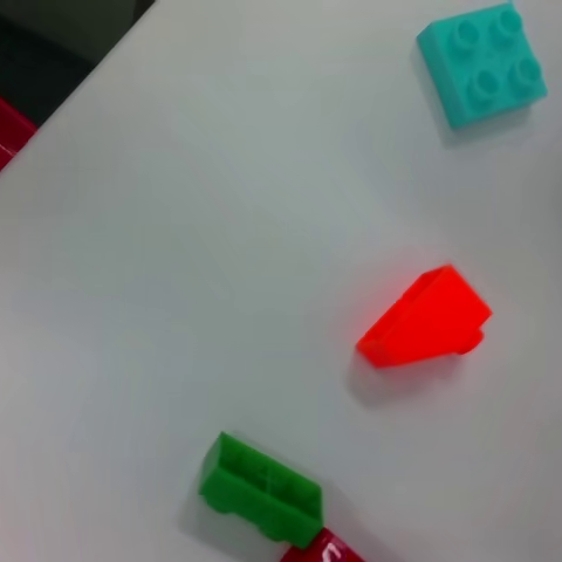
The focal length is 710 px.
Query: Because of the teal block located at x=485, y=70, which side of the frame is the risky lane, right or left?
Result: right
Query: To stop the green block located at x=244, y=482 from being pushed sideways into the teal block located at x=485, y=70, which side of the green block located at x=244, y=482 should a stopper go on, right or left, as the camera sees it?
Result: right
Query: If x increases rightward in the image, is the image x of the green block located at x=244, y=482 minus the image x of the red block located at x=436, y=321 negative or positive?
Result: negative
